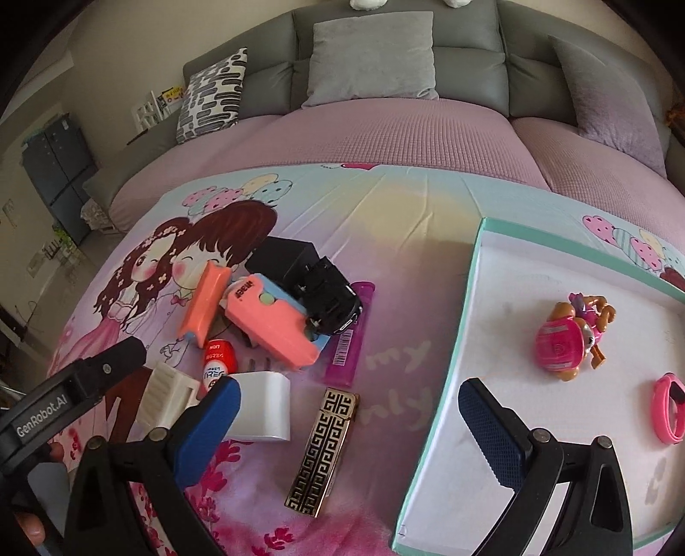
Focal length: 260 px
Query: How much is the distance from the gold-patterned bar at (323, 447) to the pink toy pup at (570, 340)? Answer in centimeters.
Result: About 15.2 centimetres
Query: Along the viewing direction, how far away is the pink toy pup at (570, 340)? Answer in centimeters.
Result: About 10.7 centimetres
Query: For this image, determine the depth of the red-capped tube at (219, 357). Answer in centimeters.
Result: About 17.3 centimetres
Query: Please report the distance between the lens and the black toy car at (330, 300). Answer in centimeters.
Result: About 16.5 centimetres
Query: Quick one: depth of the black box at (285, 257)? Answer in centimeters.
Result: About 20.1 centimetres
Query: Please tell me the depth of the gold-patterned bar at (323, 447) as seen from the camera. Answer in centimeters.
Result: About 13.2 centimetres
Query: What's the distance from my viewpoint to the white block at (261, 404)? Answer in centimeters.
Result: About 14.0 centimetres
